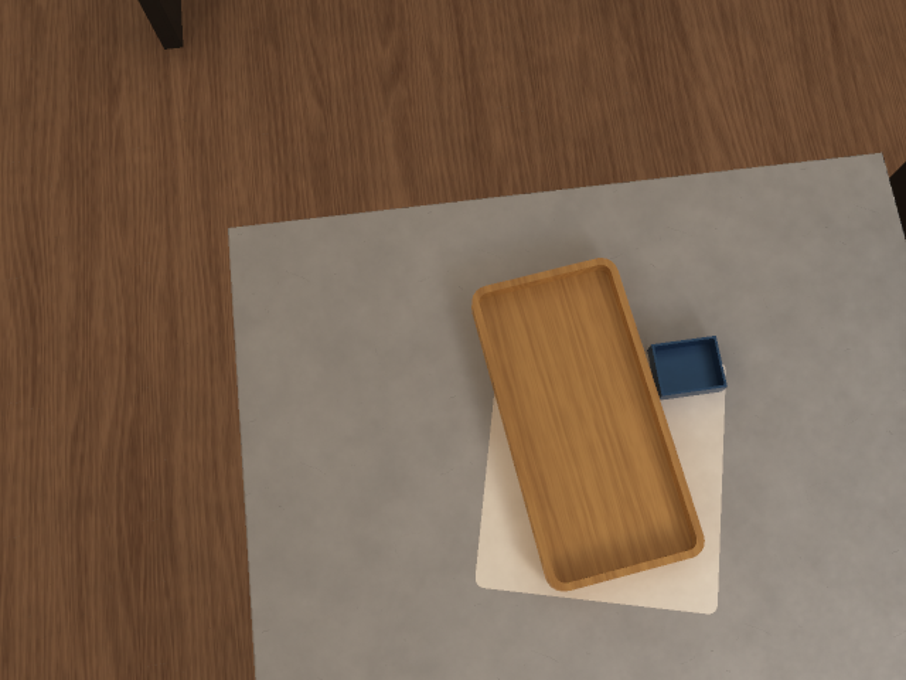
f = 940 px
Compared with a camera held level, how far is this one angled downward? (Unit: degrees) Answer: 75
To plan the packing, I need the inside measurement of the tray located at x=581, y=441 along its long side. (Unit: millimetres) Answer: 354
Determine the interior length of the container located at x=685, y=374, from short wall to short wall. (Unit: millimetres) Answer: 73
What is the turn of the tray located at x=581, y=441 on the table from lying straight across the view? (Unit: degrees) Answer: 76
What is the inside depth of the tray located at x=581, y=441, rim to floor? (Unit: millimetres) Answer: 21
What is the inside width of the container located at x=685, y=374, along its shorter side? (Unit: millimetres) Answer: 58
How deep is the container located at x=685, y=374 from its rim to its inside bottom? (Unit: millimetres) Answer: 24
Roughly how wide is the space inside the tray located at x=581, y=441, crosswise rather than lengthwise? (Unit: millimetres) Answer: 167
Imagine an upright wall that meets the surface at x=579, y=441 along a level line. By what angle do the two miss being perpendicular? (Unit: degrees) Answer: 0
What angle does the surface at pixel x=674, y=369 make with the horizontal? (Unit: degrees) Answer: 0
